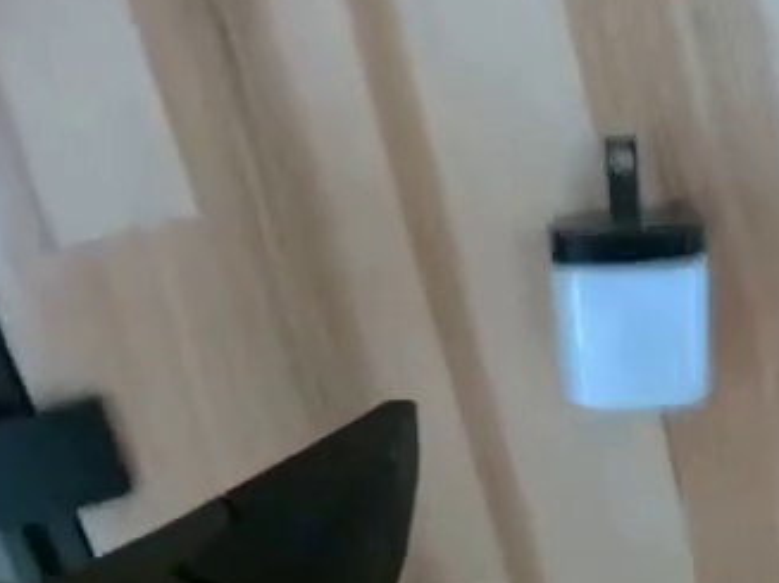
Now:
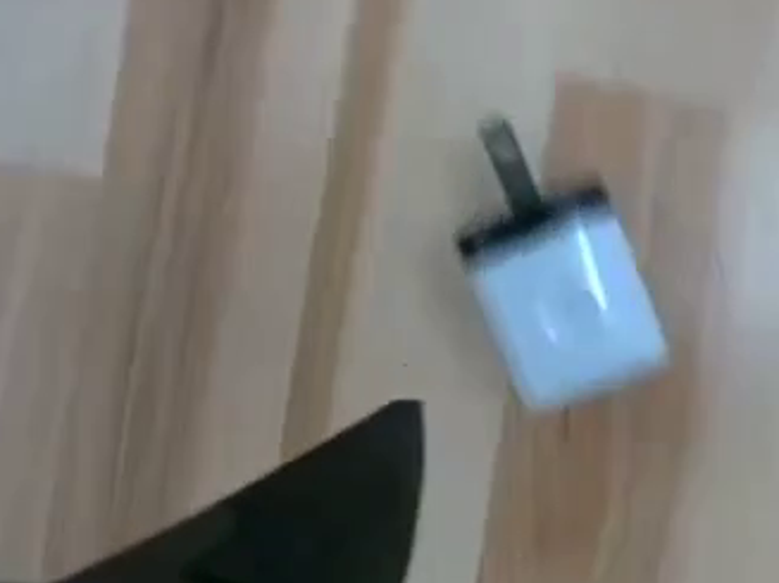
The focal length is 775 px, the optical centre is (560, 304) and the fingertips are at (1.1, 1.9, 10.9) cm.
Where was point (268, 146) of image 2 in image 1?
[317, 123]
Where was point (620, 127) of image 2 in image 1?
out of view
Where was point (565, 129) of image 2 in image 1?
out of view
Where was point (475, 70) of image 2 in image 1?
out of view
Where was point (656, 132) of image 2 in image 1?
out of view
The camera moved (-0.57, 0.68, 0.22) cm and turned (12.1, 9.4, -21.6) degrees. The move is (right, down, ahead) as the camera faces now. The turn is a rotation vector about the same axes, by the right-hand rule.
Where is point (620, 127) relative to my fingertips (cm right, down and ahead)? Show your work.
In image 1: out of view, so can't triangulate
Depth by eye ≈ 16.2 cm
Right of the camera = (x - centre x) × depth / focal length = (620 - 560) × 16.2 / 775 = 1.3 cm
Down from the camera = (y - centre y) × depth / focal length = (127 - 304) × 16.2 / 775 = -3.7 cm
Offset = (right, down, depth) - fingertips = (1.3, -3.7, 16.2) - (1.1, 1.9, 10.9) = (0.2, -5.6, 5.3) cm
Is that point where the fingertips would close? no
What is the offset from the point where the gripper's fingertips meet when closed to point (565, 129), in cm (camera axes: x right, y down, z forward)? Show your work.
In image 1: out of view, so can't triangulate
Depth by eye ≈ 16.1 cm
Right of the camera = (x - centre x) × depth / focal length = (565 - 560) × 16.1 / 775 = 0.1 cm
Down from the camera = (y - centre y) × depth / focal length = (129 - 304) × 16.1 / 775 = -3.6 cm
Offset = (right, down, depth) - fingertips = (0.1, -3.6, 16.1) - (1.1, 1.9, 10.9) = (-1.0, -5.5, 5.2) cm
Is that point where the fingertips would close? no
